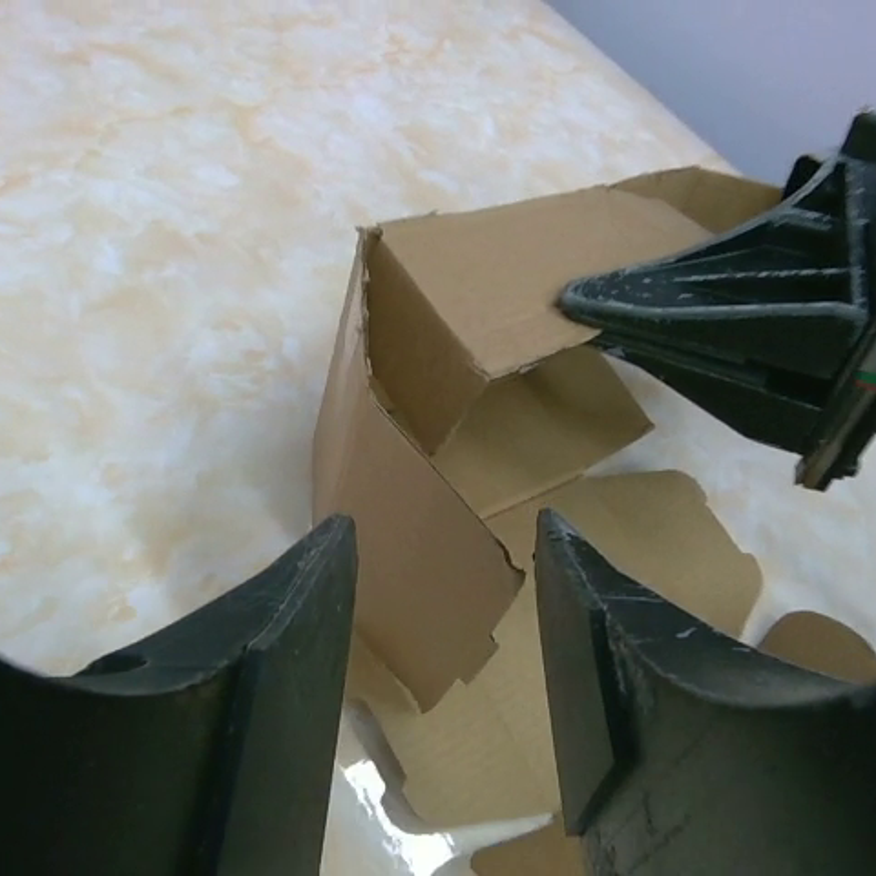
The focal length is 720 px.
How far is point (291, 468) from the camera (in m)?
0.27
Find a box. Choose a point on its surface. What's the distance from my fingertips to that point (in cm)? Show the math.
Where the fingertips would meet: at (442, 531), depth ≈ 14.9 cm
Box: at (479, 373), depth ≈ 18.8 cm
Ahead = object depth − fingertip depth = 18.8 − 14.9 = 3.9 cm
Right of the fingertips ≈ 1.0 cm
Down from the fingertips ≈ -3.6 cm
Straight-line distance = √(ahead² + right² + down²) = √(3.9² + 1.0² + (-3.6)²) = 5.4 cm
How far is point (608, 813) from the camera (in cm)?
7.1
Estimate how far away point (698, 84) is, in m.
0.63
